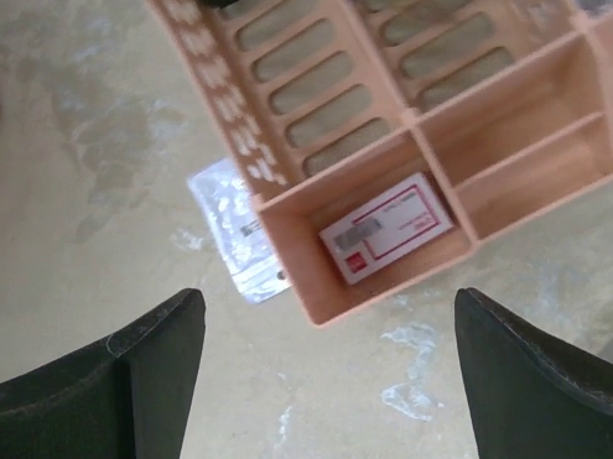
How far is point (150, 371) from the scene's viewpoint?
106mm

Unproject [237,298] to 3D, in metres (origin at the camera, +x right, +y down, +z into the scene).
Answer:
(-0.045, 0.045, 0.351)

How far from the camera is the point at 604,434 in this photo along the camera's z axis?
0.210ft

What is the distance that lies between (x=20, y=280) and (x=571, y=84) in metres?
0.379

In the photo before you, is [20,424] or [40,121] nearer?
[20,424]

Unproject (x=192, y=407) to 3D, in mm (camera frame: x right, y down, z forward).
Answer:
(-76, 119, 359)

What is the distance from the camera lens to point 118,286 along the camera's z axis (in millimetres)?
375

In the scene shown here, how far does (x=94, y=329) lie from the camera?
38.0 centimetres

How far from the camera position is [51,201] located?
0.389 meters

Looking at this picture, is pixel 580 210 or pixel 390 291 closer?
pixel 390 291

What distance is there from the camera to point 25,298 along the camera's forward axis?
395 millimetres

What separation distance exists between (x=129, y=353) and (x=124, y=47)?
0.325 metres

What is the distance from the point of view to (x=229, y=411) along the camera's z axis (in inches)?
13.87

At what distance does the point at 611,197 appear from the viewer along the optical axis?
0.953ft

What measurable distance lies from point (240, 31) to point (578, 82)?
205mm

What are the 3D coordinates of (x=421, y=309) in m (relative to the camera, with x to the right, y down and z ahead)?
(0.069, 0.048, 0.319)

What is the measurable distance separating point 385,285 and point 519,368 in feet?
0.649

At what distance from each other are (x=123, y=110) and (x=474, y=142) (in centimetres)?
23.4

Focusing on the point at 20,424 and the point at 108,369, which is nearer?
the point at 20,424

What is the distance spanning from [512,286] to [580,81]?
0.389ft

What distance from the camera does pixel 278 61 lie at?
342mm

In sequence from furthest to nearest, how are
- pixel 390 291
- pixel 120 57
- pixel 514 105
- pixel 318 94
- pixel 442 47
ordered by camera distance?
pixel 120 57, pixel 318 94, pixel 442 47, pixel 514 105, pixel 390 291

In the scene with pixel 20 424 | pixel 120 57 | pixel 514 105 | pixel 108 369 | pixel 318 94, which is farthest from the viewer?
pixel 120 57
